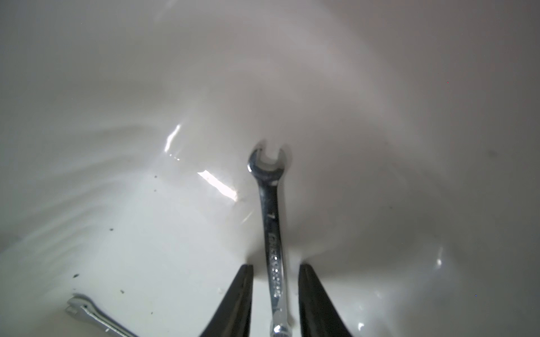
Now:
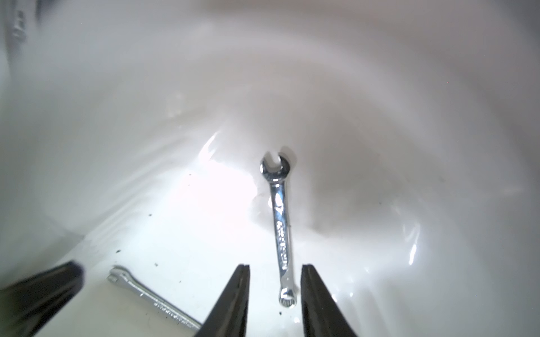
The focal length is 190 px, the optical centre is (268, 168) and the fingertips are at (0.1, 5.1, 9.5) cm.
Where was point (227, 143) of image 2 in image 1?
[201, 136]
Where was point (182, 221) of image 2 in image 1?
[151, 238]
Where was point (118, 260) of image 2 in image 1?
[77, 287]
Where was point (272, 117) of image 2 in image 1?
[260, 106]
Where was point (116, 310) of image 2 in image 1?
out of view
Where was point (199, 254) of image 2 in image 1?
[173, 279]
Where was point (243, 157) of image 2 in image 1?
[222, 153]
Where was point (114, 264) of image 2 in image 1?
[72, 292]
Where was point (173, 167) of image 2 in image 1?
[131, 167]
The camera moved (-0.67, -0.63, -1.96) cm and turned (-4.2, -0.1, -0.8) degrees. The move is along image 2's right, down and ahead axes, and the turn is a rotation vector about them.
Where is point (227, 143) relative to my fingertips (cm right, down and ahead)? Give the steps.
In image 1: (201, 136)
Lens distortion: small
With the camera's turn undone = (201, 136) rotated by (4.2, 0.1, 0.8) degrees = (201, 121)
Shift in x = 201 - 227 = -26 px
Pixels from centre = 201 - 268 = -67 px
Depth = (focal length * move right - pixels from centre * move ahead) / shift = (190 * (-0.67) - (-67) * (-1.96)) / (-26) = (-127.3 - 131.32) / (-26) = -258.62 / (-26) = 9.9 cm
Right of the camera = (x - centre x) * depth / focal length = (227 - 268) * 9.9 / 190 = -2.1 cm
Down from the camera = (y - centre y) * depth / focal length = (143 - 168) * 9.9 / 190 = -1.3 cm
From the fingertips = (right, down, depth) - fingertips = (-2.1, -1.3, 9.9) - (0.1, 5.1, 9.5) = (-2.2, -6.4, 0.4) cm
Is that point where the fingertips would close? no
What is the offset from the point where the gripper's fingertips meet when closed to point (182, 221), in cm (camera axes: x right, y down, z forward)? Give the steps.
In image 1: (151, 238)
Lens distortion: small
With the camera's turn undone = (151, 238) rotated by (4.2, 0.1, 0.8) degrees = (153, 221)
Shift in x = 153 - 182 = -29 px
Pixels from centre = 153 - 268 = -115 px
Depth = (focal length * move right - pixels from centre * move ahead) / shift = (190 * (-0.67) - (-115) * (-1.96)) / (-29) = (-127.3 - 225.4) / (-29) = -352.7 / (-29) = 12.2 cm
Right of the camera ≈ -5.5 cm
Down from the camera ≈ 3.2 cm
From the fingertips = (right, down, depth) - fingertips = (-5.5, 3.2, 12.2) - (0.1, 5.1, 9.5) = (-5.6, -1.9, 2.7) cm
Is that point where the fingertips would close? no
